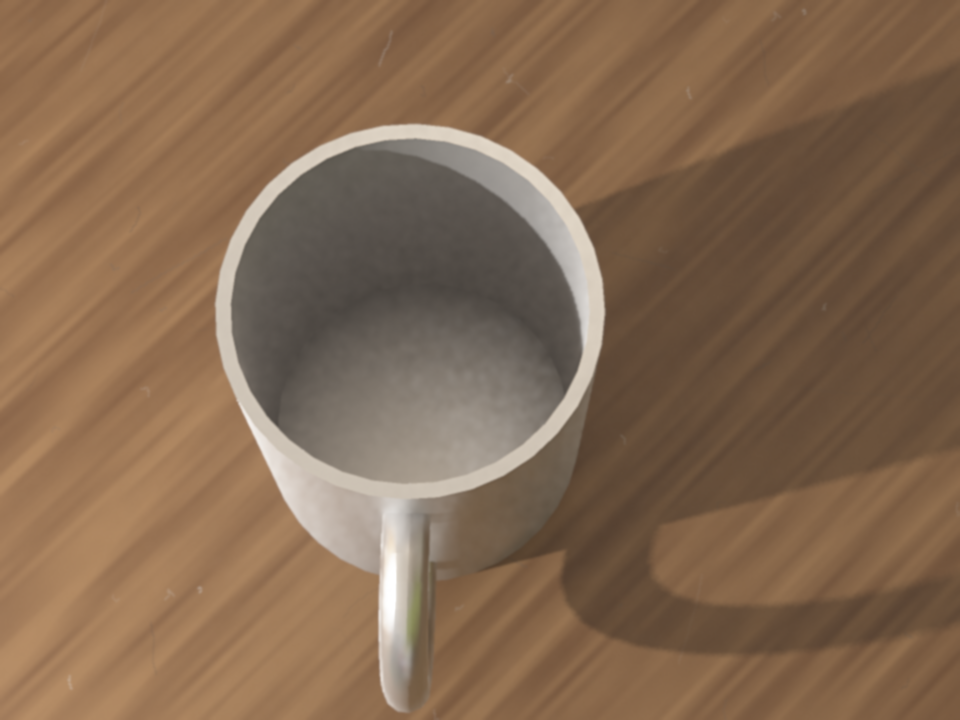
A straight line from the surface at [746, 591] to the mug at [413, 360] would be ten centimetres long.
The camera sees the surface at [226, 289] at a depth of forty-three centimetres.
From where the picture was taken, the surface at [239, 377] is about forty-three centimetres away.
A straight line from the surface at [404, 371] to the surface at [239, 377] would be eleven centimetres long.
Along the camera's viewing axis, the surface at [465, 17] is fifty-six centimetres out.
